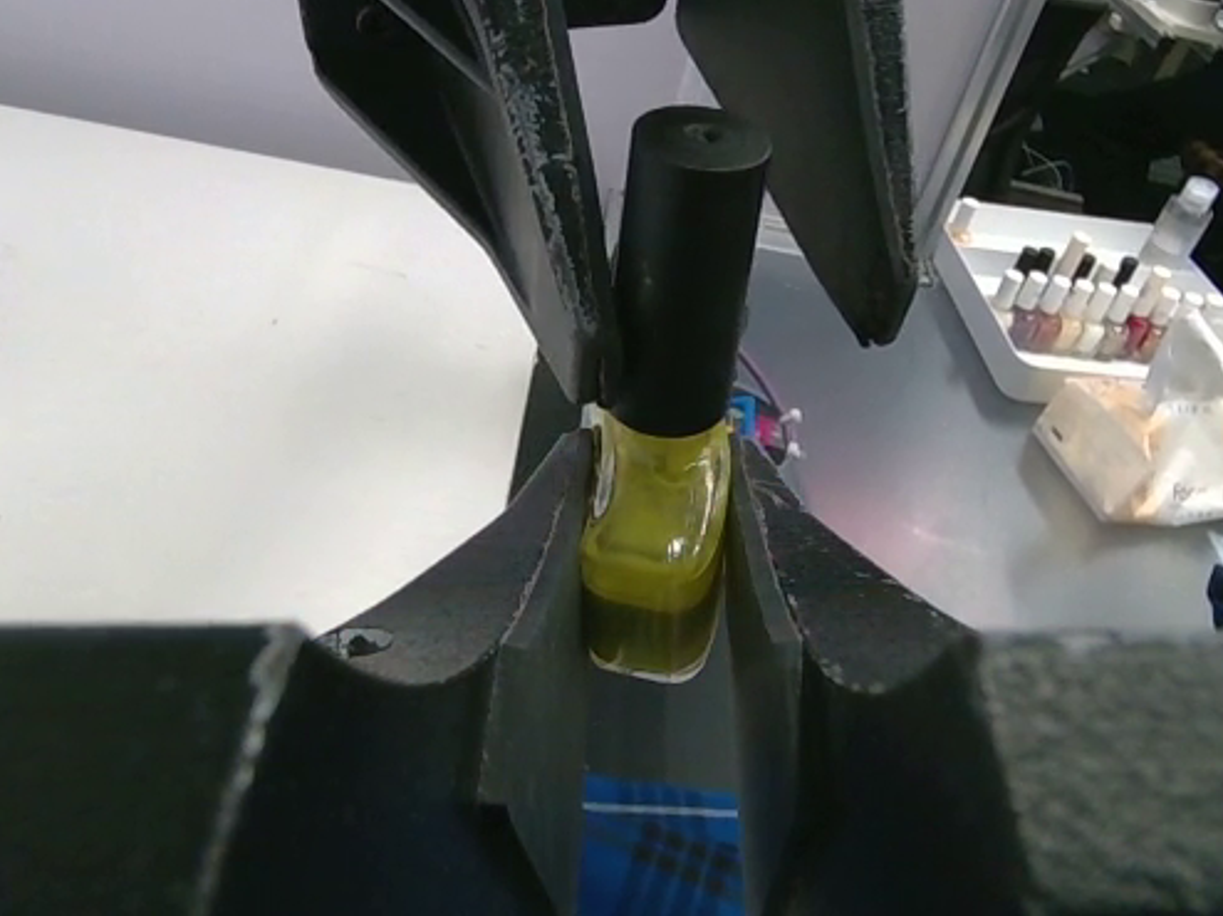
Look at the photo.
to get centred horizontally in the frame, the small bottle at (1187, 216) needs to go left.
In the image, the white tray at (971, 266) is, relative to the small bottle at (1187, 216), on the left.
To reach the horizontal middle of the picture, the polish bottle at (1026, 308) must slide left.
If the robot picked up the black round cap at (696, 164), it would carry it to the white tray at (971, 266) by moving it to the right in the frame.
